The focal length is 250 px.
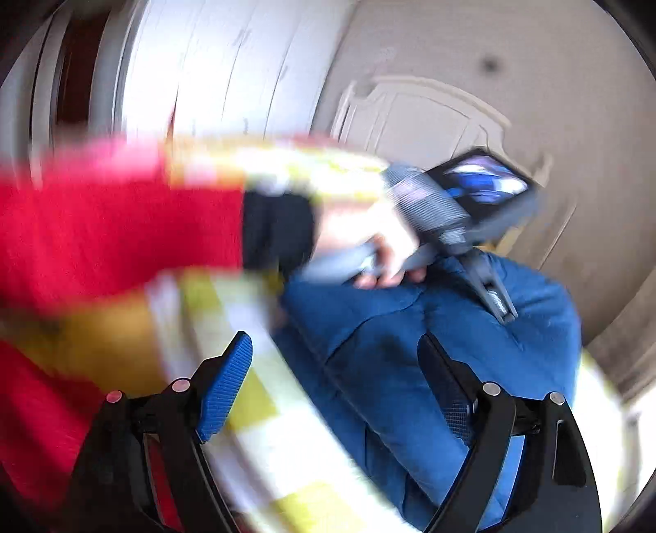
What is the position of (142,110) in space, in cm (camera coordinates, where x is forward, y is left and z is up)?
(118.8, 138.3, 119.0)

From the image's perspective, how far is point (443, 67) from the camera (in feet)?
3.345

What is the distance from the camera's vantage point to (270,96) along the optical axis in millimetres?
1706

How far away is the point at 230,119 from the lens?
5.433 feet

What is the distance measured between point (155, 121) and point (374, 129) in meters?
1.639

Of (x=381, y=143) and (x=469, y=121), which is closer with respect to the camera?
(x=469, y=121)

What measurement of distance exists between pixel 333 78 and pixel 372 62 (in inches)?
18.23

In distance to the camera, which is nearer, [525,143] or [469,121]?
[525,143]

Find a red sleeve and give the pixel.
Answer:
[102, 221]

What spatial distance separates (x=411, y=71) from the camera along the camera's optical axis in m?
1.189

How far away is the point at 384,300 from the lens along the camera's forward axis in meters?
0.200

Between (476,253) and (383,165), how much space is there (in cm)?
56.8

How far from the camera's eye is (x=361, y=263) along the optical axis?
0.208 m

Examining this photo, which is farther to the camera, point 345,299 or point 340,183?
point 340,183

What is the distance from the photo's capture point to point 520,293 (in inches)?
9.73

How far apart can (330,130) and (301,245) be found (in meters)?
2.020

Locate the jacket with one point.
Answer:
(389, 362)

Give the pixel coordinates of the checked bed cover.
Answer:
(262, 410)

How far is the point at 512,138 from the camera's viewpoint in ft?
2.882

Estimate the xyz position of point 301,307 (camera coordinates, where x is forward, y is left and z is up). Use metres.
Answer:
(0.197, 0.022, -0.028)
